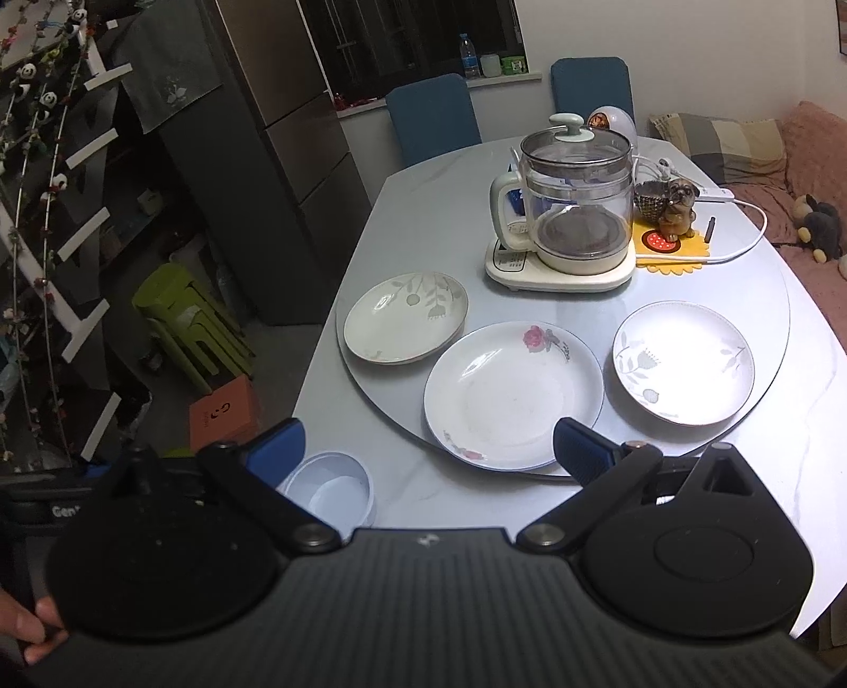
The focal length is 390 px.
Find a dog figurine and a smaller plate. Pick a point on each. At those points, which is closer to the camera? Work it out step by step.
Dog figurine: at (677, 218), depth: about 53.6 cm
Smaller plate: at (410, 314), depth: about 60.4 cm
Depths: 53.6 < 60.4
Closer: dog figurine
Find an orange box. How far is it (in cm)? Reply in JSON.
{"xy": [227, 414], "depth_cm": 149.0}
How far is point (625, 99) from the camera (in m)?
1.376
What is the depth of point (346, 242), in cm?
180.2
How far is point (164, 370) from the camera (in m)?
1.867
